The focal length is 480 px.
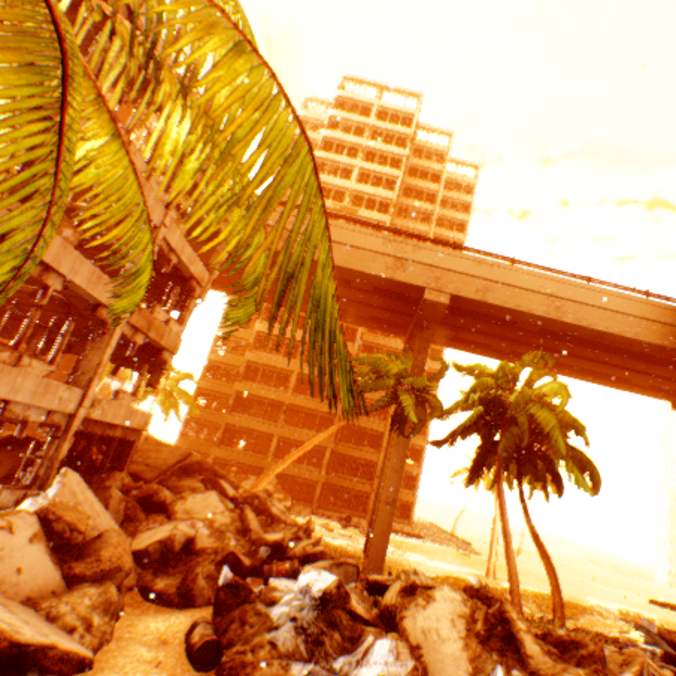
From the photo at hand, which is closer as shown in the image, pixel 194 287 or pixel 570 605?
pixel 194 287

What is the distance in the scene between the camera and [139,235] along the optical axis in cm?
427

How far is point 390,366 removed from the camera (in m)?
23.6

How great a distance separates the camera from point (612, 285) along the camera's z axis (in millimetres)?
29826

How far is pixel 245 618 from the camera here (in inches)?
400

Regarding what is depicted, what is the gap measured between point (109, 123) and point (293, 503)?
3923cm

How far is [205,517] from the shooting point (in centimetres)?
1546

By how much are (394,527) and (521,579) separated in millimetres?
13312

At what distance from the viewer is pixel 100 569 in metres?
10.3

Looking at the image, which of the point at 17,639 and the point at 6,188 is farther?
the point at 17,639

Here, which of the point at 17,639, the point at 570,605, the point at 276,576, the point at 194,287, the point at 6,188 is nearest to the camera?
the point at 6,188

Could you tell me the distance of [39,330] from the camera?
20701mm

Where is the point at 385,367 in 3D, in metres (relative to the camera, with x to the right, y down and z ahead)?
(2.47, 1.39, 23.53)

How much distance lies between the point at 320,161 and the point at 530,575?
148 ft

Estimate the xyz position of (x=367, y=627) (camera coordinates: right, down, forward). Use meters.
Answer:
(0.66, 5.69, 9.82)

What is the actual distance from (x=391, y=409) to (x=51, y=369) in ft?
131

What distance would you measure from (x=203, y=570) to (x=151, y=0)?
12.6 m

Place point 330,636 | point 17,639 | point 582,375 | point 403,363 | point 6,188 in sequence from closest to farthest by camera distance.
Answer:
1. point 6,188
2. point 17,639
3. point 330,636
4. point 403,363
5. point 582,375

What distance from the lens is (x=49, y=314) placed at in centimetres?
1912

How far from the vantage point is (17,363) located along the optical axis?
11.7m

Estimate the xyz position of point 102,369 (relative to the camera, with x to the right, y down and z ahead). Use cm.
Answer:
(-672, 83, 1480)

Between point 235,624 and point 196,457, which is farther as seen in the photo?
point 196,457

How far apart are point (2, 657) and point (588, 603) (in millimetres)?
35623
